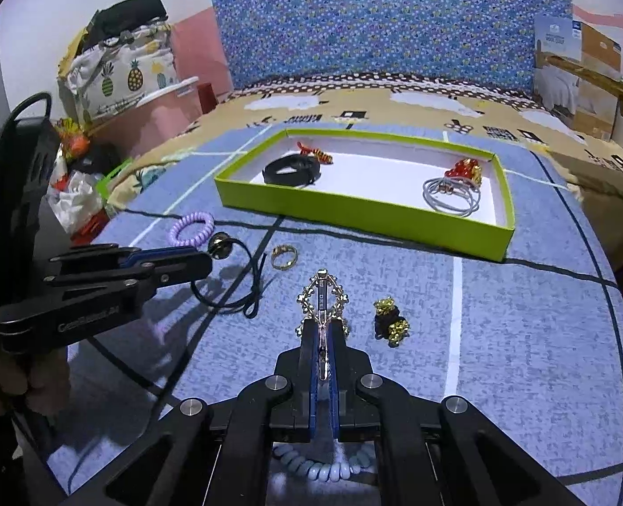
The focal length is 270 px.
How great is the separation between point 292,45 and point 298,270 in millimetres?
1436

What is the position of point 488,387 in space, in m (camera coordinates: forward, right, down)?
(0.115, 0.098, 0.074)

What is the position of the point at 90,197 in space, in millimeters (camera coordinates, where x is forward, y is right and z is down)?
(749, -816, -208)

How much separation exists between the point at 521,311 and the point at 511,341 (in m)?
0.027

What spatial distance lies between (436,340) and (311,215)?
14.4cm

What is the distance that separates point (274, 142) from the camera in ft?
1.128

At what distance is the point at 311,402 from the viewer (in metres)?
0.068

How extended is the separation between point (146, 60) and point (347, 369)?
1240 mm

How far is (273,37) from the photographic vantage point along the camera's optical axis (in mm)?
1107

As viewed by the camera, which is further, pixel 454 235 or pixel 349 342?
pixel 454 235

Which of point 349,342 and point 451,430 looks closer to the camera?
point 451,430

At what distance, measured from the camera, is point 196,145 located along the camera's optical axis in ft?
2.160

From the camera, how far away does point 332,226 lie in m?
0.232

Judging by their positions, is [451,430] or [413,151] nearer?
[451,430]

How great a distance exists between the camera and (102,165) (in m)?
0.866

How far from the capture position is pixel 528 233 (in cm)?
19.2

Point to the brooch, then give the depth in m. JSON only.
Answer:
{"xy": [321, 298], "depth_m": 0.146}

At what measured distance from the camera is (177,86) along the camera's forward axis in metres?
0.907
